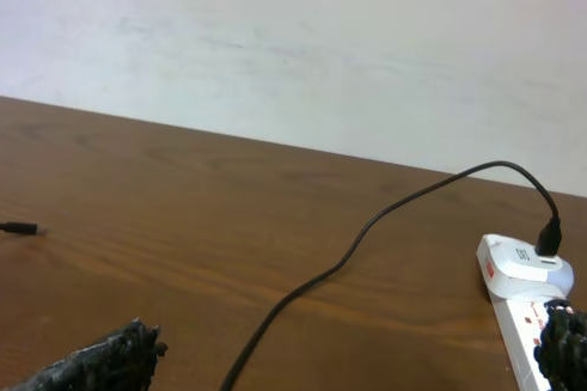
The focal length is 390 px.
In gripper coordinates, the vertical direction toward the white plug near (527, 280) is down.
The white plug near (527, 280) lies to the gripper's right.
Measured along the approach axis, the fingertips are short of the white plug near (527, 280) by 19.4 centimetres.
